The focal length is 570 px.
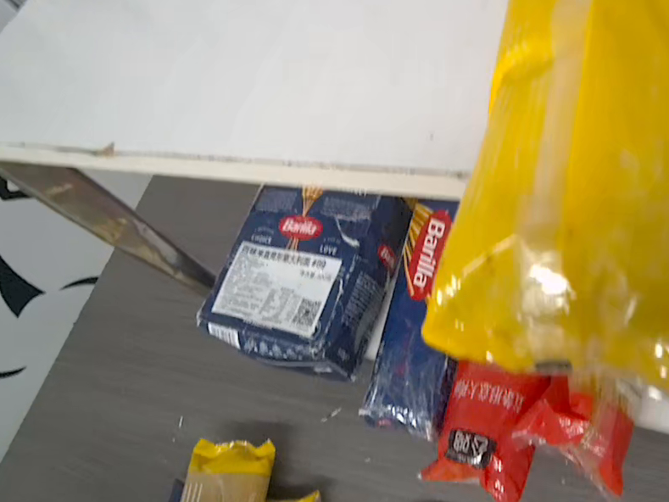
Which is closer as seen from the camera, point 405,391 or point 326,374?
point 405,391

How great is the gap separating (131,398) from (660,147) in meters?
0.706

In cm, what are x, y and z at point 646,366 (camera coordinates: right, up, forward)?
(7.1, -2.5, 12.0)

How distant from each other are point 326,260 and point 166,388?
31.0cm

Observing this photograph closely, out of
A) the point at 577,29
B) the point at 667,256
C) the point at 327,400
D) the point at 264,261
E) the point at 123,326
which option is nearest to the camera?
the point at 667,256

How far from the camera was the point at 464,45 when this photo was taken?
0.226m

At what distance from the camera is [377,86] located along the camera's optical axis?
23.9 centimetres

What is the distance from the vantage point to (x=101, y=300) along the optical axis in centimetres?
84.9

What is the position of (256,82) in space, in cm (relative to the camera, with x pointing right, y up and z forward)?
(-3.4, 7.5, 28.1)

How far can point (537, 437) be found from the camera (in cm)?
37.0

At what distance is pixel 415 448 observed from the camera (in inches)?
20.79

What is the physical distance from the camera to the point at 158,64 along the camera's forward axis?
13.10 inches

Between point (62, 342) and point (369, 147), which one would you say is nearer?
point (369, 147)

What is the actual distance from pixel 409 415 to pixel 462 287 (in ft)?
0.972

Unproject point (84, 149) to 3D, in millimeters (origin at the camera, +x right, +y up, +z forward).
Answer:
(-122, 50, 327)

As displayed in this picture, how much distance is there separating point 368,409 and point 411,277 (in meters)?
0.104

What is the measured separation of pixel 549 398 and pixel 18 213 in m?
0.747

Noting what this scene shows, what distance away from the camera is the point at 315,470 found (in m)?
0.572

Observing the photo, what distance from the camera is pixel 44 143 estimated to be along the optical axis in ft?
1.145

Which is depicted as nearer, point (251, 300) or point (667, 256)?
point (667, 256)

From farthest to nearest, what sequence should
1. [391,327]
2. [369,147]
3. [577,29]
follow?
[391,327]
[369,147]
[577,29]

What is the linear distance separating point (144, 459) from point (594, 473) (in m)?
0.496

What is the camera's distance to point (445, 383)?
0.436m
